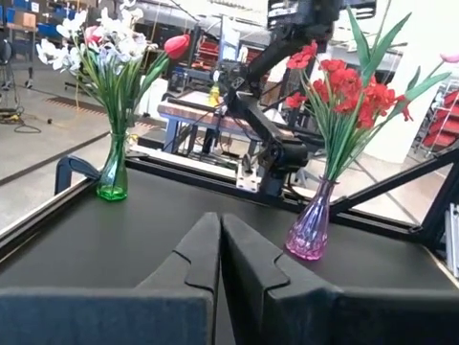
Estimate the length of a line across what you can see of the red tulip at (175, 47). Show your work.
Actual size ≈ 4.8 cm
Edges: (165, 53), (190, 40)
Apparent size = √((190 − 165)² + (53 − 40)²) = 28 px
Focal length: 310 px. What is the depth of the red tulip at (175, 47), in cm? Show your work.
Depth = focal length × actual size / apparent size = 310 × 4.8 / 28 = 53.1 cm
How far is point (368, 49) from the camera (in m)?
0.43
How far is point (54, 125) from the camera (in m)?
3.83
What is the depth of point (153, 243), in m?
0.49
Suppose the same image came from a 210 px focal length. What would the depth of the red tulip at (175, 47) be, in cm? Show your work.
Depth = focal length × actual size / apparent size = 210 × 4.8 / 28 = 36.0 cm
